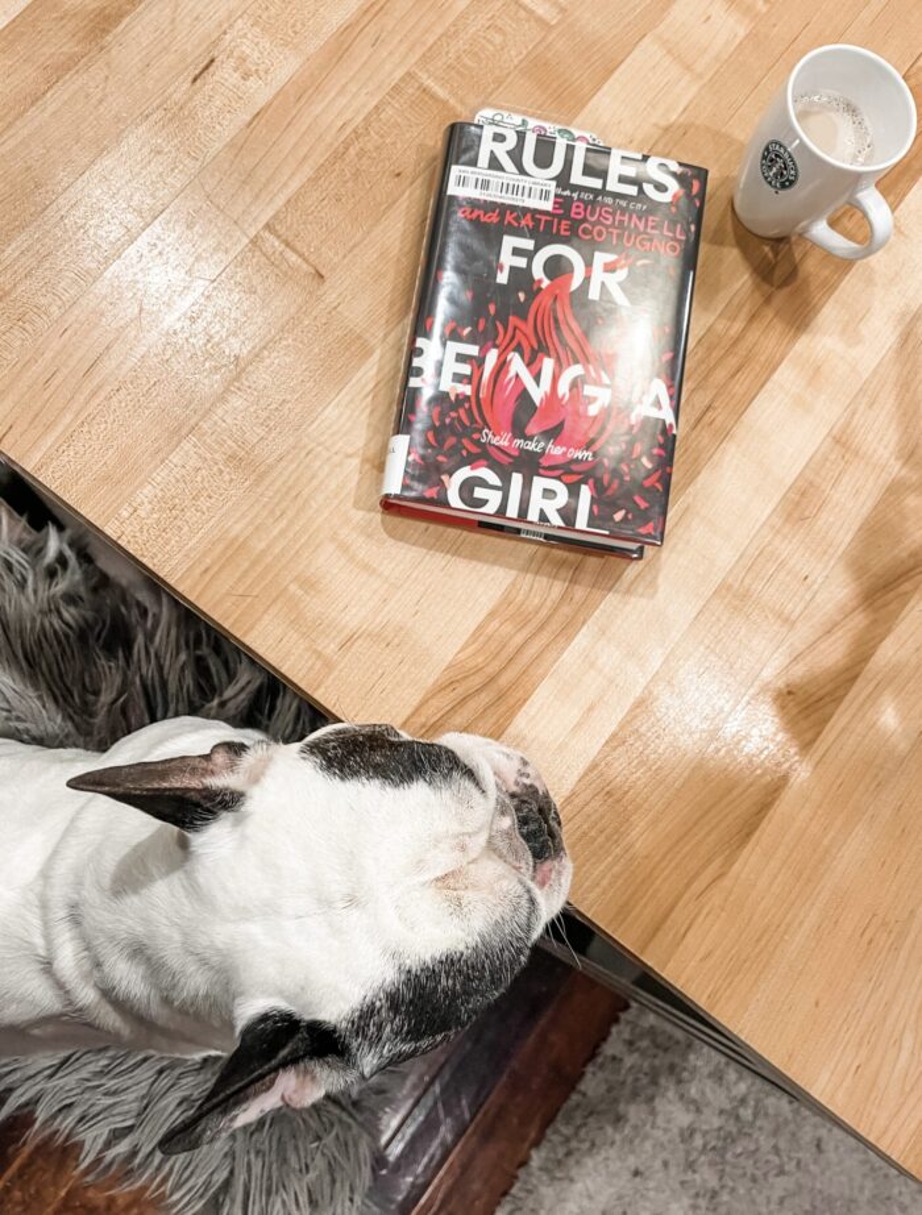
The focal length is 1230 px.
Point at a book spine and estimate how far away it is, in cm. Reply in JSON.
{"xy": [418, 317], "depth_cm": 65.5}
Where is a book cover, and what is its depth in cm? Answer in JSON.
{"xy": [548, 340], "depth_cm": 65.9}
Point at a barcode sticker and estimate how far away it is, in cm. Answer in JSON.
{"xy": [501, 187], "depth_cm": 66.2}
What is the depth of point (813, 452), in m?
0.69
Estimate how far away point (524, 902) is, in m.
0.59
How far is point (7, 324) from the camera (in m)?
0.65
